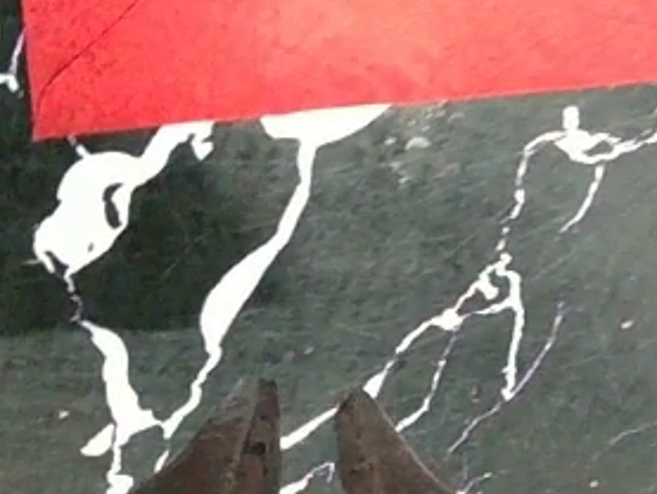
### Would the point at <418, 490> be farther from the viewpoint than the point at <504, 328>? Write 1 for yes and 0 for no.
0

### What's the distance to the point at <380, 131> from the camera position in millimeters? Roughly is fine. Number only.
143

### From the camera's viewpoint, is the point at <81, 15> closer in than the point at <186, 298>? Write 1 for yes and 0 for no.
1

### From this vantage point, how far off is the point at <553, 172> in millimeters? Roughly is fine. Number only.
160

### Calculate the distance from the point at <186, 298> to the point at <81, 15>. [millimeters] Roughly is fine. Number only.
50

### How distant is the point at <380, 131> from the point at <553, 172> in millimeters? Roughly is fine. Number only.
33

